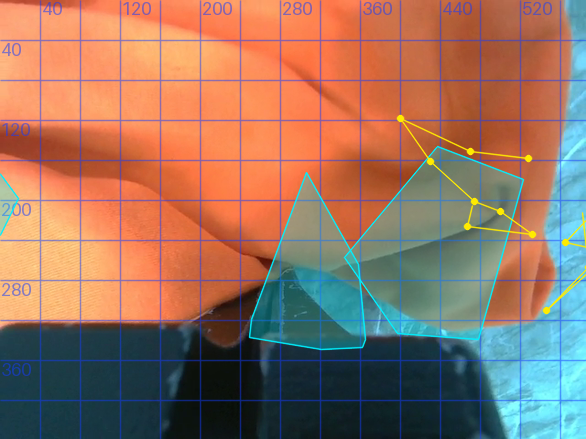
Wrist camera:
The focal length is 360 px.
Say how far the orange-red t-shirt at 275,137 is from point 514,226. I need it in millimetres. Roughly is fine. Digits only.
74

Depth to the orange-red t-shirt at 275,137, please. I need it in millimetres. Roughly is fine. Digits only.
111

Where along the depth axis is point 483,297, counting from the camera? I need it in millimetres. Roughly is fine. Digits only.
119

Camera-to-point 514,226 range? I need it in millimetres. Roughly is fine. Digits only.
100

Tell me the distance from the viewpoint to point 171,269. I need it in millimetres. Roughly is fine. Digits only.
95

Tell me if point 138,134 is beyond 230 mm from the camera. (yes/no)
no

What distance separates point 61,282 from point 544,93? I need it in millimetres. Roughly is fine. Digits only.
132

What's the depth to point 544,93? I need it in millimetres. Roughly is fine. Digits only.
91

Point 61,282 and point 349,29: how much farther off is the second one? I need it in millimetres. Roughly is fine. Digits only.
21

